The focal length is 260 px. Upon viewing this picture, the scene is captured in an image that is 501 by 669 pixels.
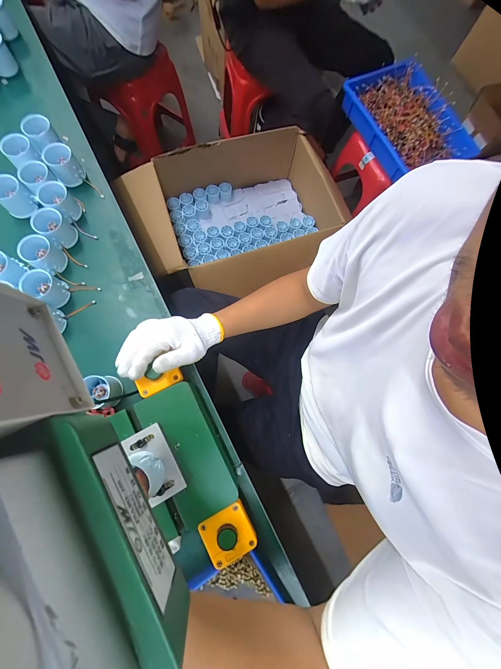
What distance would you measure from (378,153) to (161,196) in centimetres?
79.9

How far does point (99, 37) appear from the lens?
0.854 metres

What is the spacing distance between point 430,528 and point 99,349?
514 mm

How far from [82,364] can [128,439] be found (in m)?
0.175

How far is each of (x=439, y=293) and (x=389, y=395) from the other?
0.422ft

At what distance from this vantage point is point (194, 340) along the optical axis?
42.0 cm

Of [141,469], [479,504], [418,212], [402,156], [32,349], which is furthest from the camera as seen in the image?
[402,156]

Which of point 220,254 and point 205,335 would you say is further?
point 220,254

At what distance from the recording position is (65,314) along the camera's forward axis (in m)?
0.483

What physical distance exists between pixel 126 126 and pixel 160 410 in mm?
1367

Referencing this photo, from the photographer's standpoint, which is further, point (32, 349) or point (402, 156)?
point (402, 156)

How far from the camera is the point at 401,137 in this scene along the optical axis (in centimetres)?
91.7

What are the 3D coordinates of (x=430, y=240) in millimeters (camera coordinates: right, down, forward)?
(169, -88, 249)

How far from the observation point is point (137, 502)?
0.147 meters

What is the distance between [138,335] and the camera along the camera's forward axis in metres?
0.418

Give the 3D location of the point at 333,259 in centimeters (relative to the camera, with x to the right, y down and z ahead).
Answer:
(12.6, -11.3, 40.1)

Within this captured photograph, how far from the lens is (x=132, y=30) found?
2.954ft

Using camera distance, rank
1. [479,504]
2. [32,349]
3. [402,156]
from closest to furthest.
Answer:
[32,349] → [479,504] → [402,156]

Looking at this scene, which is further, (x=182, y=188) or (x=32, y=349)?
(x=182, y=188)

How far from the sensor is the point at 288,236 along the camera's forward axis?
1.099 m

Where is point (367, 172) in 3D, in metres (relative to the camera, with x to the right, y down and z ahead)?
(0.437, -0.602, 0.986)

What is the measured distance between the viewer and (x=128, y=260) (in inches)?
20.38

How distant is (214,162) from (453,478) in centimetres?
117.6
